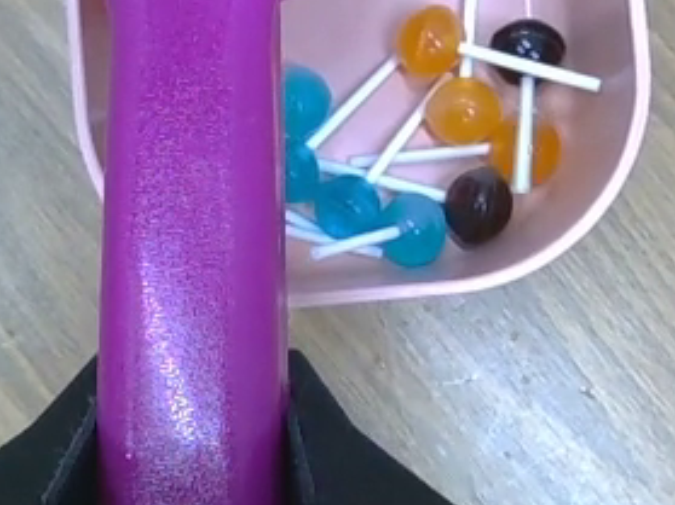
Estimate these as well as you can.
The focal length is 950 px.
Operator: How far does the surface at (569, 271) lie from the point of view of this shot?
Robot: 0.216 m
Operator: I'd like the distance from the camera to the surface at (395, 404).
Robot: 0.214 m
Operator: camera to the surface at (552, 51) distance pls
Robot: 0.201 m
